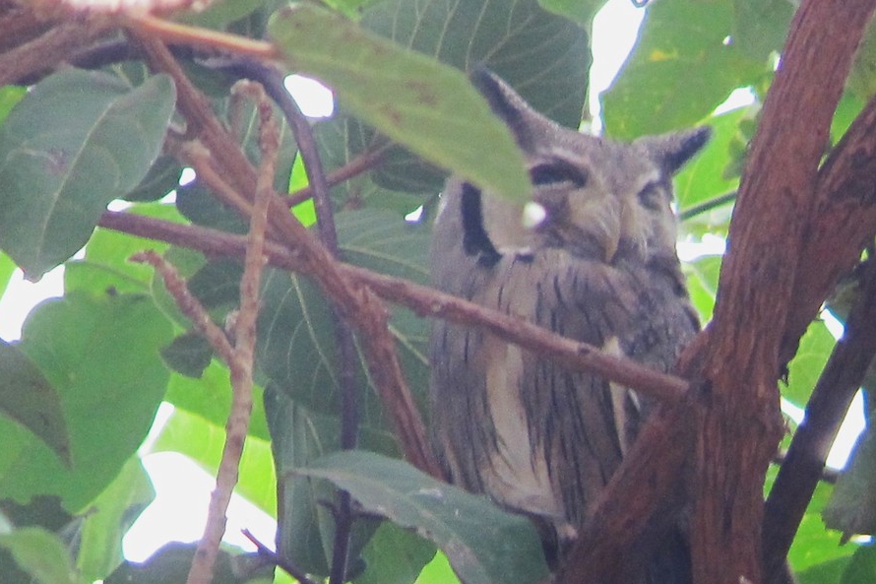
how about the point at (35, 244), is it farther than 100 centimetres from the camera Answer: no
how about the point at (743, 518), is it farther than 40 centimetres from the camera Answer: yes
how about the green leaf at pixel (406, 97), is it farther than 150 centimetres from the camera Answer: no
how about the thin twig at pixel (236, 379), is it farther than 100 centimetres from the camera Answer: no
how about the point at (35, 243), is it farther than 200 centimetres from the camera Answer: no
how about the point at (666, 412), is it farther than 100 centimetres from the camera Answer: no
